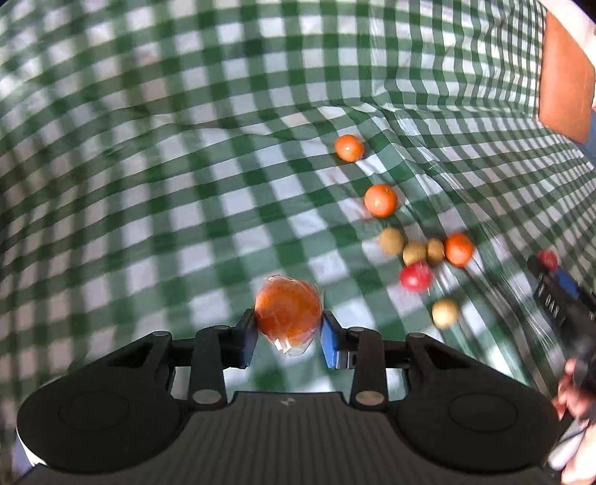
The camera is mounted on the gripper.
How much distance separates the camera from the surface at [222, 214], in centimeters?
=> around 29.8 cm
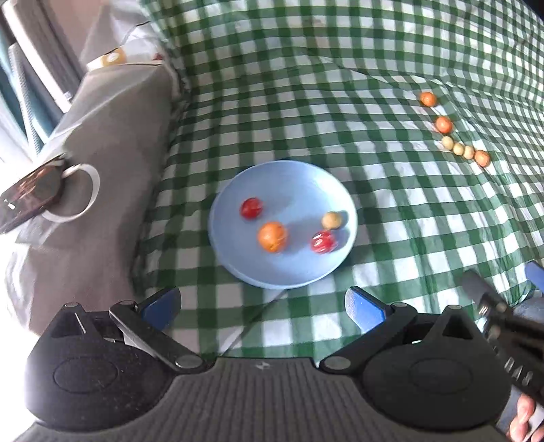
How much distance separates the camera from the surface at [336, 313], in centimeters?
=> around 29.0 cm
